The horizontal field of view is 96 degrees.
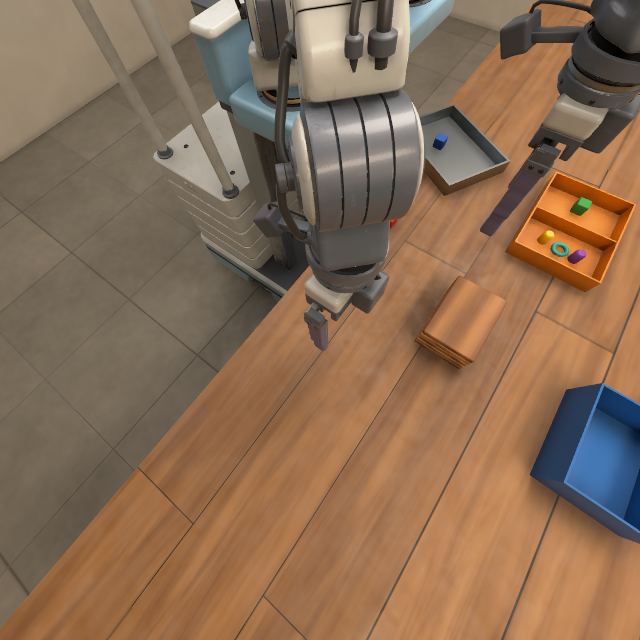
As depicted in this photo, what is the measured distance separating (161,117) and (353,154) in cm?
252.6

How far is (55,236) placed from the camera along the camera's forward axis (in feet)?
5.363

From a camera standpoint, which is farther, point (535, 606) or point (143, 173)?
point (143, 173)

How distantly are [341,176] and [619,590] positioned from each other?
0.639 metres

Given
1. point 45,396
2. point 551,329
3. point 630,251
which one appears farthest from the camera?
point 45,396

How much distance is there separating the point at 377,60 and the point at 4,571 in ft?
6.080

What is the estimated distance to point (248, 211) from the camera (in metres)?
0.974

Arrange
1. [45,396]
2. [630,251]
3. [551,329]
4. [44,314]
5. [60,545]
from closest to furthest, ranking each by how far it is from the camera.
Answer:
[551,329], [630,251], [60,545], [45,396], [44,314]

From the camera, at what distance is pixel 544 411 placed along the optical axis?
1.554 feet

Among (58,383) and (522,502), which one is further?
(58,383)

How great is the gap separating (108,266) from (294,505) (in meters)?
1.665

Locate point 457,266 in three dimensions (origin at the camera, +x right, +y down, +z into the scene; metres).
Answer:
(0.278, -0.108, 0.579)

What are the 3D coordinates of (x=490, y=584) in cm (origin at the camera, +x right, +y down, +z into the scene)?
(23.6, 36.5, 39.5)

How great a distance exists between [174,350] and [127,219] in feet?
2.940

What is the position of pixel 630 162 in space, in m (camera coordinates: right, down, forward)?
(0.718, -0.364, 0.662)

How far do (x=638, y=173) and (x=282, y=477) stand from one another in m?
0.994

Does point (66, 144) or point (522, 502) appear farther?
point (66, 144)

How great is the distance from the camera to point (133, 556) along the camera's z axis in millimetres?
422

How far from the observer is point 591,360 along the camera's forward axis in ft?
1.644

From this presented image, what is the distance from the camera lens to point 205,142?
727mm

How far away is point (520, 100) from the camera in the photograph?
753 mm

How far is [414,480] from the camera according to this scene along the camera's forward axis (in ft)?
1.458

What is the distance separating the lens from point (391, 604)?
0.392m
